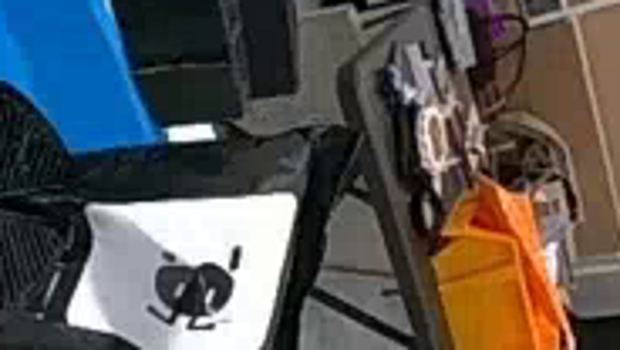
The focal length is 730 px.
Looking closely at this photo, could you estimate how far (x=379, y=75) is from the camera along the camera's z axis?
123.1 centimetres

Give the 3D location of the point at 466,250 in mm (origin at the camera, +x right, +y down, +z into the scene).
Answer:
(268, 131, 1257)

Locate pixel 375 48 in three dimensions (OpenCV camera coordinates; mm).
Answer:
(110, -212, 1240)

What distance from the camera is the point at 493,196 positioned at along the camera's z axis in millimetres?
1260

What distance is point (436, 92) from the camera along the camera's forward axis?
55.85 inches

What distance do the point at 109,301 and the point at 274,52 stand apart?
0.135 m

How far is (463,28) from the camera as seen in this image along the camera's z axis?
171.5 cm

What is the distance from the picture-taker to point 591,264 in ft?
11.641

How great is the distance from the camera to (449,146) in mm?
1446

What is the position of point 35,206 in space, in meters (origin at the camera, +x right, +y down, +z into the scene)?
(-0.067, 0.008, 0.178)

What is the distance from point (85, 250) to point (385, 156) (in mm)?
1019

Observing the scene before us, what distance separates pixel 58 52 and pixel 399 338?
1.143m

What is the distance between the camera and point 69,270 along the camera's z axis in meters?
0.186

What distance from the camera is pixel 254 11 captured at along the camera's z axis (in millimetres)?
291

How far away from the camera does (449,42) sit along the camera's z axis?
1631 millimetres
